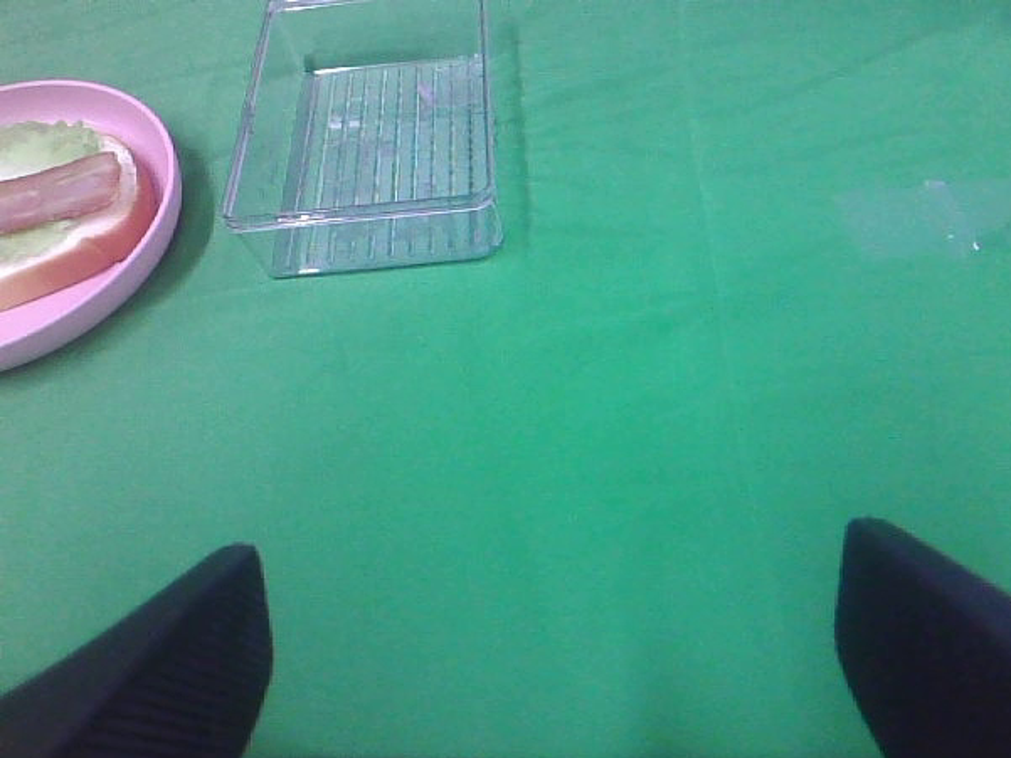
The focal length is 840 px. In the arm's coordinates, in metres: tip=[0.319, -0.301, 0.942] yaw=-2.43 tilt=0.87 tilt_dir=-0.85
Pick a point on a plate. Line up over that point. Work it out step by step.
Plate: pixel (84, 321)
Where the gripper would land: (536, 741)
Offset right in the picture ≈ -0.218 m
Offset up in the picture ≈ 0.193 m
Picture right, in the arm's axes = (cos(yaw), sin(yaw)) = (cos(-2.43), sin(-2.43)) = (-0.757, -0.653)
Picture up, in the arm's axes = (-sin(yaw), cos(yaw)) = (0.653, -0.757)
Move = offset right · picture right + offset up · picture up = -0.218 · (-0.757, -0.653) + 0.193 · (0.653, -0.757) = (0.291, -0.004) m
Target = tip + move = (0.319, -0.301) + (0.291, -0.004) = (0.610, -0.305) m
Length of the move = √(0.291² + (-0.004)²) = 0.291 m
Already lined up (within 0.02 m)? 0.291 ≥ 0.02, so no
